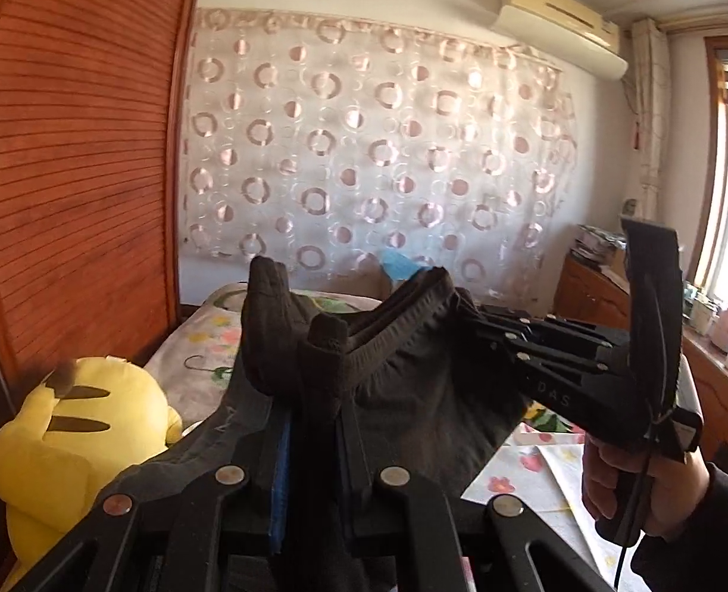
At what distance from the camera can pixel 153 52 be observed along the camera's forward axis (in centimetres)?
63.3

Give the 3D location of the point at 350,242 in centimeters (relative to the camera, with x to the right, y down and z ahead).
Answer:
(-6.6, -27.9, 191.9)

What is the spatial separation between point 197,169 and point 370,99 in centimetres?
97.0

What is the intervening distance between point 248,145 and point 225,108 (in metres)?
0.24

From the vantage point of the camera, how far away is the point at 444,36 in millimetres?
1558

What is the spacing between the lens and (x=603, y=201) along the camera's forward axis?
74.85 inches

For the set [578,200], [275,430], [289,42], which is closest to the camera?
[275,430]

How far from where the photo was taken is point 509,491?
32.4 cm

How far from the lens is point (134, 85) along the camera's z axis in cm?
59.8

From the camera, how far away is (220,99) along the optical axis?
159.8cm

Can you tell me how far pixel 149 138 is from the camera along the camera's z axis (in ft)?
2.39

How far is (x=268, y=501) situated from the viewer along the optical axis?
6.7 cm

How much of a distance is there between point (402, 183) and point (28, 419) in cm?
181.6

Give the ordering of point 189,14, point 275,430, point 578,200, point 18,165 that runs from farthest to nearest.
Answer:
point 578,200, point 189,14, point 18,165, point 275,430

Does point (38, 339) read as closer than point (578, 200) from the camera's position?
Yes

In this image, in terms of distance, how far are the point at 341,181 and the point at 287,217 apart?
1.099ft

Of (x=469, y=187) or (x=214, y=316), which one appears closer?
(x=214, y=316)

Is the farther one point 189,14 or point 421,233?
point 421,233

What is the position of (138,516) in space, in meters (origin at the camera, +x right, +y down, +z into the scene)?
(-0.045, 0.046, 0.056)

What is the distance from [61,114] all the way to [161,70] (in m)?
0.41

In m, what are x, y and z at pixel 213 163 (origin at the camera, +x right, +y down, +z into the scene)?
(-0.765, -0.707, 1.722)

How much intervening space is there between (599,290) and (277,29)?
7.060ft

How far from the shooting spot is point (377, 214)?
188.2cm
